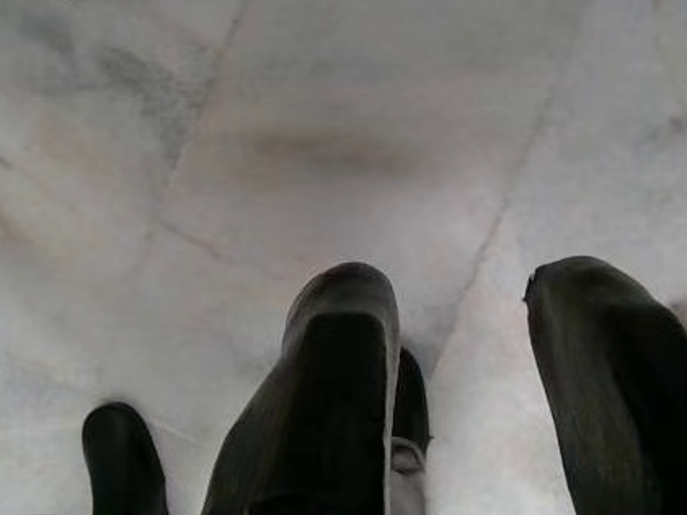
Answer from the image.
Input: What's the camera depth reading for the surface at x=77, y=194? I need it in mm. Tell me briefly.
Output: About 693 millimeters from the camera.
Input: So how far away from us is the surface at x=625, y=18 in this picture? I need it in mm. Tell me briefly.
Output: Around 607 millimeters.
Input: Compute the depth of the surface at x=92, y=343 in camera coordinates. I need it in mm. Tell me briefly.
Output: Maybe 688 millimeters.
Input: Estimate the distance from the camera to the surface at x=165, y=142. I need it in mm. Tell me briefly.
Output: Looks like 676 millimeters.
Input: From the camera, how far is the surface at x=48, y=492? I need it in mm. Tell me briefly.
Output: I'd say 696 millimeters.
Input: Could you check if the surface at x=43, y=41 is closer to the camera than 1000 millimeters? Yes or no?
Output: Yes.
